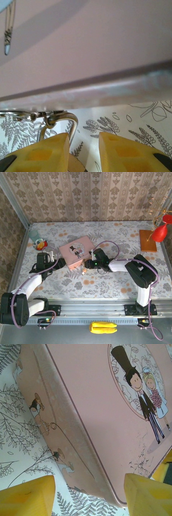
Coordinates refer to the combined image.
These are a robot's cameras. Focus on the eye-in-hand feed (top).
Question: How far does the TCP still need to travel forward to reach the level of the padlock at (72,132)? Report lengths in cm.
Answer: about 3.0 cm

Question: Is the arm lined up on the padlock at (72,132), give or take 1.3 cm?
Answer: no

